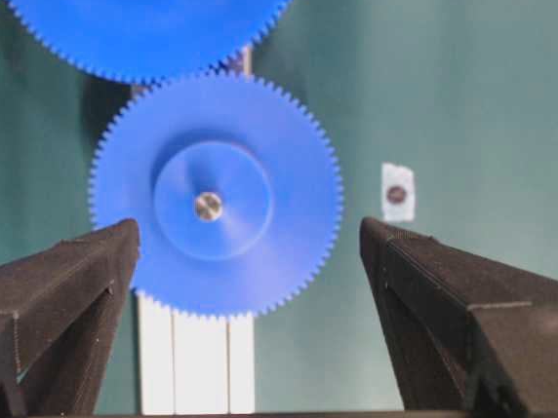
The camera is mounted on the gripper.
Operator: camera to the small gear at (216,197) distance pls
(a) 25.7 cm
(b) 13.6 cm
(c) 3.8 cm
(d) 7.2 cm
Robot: a
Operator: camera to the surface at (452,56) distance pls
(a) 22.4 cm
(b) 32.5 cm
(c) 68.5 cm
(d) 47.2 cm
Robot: b
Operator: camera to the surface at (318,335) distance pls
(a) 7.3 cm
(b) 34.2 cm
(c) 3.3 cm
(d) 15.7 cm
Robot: b
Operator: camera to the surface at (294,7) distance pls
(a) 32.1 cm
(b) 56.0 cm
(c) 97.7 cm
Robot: a
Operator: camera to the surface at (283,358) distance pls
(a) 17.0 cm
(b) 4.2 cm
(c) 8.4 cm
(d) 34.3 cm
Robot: d
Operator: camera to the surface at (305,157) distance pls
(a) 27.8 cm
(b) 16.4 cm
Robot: a
